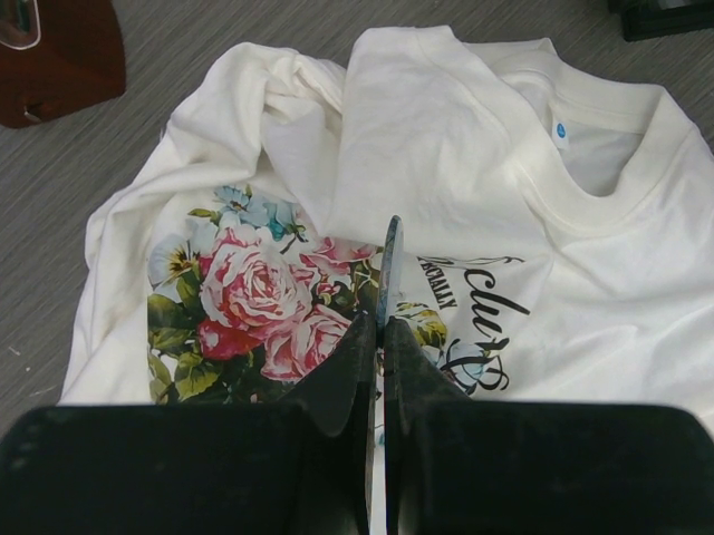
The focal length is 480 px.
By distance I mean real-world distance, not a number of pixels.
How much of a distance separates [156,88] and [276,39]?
0.095 m

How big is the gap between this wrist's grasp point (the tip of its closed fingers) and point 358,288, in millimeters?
145

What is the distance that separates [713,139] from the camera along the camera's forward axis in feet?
0.917

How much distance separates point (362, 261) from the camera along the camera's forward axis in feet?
0.955

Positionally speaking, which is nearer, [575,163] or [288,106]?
[288,106]

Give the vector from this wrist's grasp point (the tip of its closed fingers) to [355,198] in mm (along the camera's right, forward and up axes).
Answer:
(-6, 53, 47)

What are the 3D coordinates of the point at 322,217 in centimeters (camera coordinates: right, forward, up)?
(-1.4, 20.1, 2.0)

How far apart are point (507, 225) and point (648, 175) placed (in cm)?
10.6

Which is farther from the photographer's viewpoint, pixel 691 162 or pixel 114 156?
pixel 114 156

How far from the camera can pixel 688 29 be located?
28.1cm

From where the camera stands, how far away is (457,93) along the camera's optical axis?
23.8cm

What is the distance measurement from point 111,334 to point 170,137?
134mm

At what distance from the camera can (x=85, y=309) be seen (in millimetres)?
337

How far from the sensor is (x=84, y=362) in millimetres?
341

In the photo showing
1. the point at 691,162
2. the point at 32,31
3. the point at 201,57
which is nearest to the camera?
the point at 691,162

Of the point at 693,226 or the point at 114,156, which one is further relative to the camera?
the point at 114,156

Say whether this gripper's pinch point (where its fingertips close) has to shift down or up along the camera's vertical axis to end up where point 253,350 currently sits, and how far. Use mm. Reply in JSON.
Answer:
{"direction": "down", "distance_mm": 35}

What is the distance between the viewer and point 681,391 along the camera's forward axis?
0.873 ft

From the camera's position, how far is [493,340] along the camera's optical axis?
0.269 metres

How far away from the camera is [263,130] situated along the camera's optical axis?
25.1 cm

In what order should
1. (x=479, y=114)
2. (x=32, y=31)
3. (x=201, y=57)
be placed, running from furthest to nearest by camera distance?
(x=201, y=57) > (x=32, y=31) > (x=479, y=114)

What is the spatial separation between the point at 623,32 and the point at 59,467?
35.9cm

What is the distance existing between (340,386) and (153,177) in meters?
0.255

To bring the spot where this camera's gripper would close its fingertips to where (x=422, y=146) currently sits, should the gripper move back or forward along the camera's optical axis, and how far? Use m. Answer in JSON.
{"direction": "forward", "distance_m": 0.069}

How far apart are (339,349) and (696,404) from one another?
25.3 cm

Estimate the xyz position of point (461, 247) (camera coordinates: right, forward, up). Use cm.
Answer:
(4.9, 22.3, 0.9)

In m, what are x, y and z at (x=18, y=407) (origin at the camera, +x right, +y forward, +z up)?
(-0.248, 0.366, -0.103)
